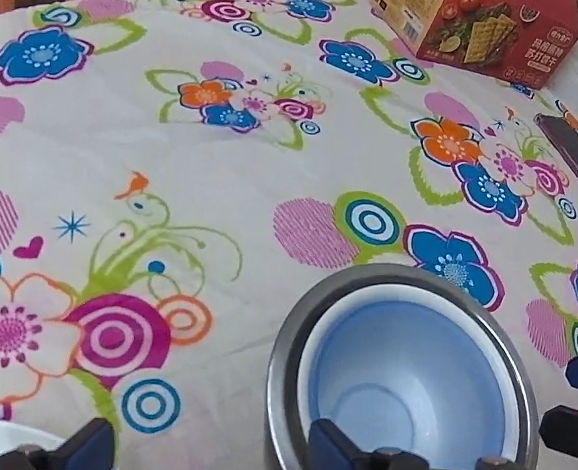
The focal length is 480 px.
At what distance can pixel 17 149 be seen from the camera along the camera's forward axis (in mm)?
272

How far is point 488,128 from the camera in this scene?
46.0cm

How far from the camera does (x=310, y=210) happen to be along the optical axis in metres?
0.309

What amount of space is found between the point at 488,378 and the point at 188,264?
6.67 inches

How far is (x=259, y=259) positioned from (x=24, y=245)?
0.133 meters

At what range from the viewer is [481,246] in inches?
13.59

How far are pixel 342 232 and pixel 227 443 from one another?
0.503 feet

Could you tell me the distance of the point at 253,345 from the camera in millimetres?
242

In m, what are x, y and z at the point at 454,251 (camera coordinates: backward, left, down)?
(-0.332, -0.118, 0.009)

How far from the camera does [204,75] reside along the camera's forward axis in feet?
1.206

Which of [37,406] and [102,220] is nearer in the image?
[37,406]

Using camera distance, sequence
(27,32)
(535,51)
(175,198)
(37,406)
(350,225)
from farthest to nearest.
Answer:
(535,51) > (27,32) > (350,225) > (175,198) > (37,406)

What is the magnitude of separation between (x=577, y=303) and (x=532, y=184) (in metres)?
0.126

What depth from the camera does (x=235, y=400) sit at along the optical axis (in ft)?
0.723

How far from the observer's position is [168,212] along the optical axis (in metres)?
0.276

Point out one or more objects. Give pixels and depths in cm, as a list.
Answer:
- flowered tablecloth (96, 171): 27.9 cm
- small bowl (403, 379): 24.2 cm
- steel bowl (287, 398): 18.4 cm
- red cracker box (481, 2): 44.8 cm

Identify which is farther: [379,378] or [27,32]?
[27,32]

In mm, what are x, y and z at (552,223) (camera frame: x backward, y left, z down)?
(-402, -245, -19)
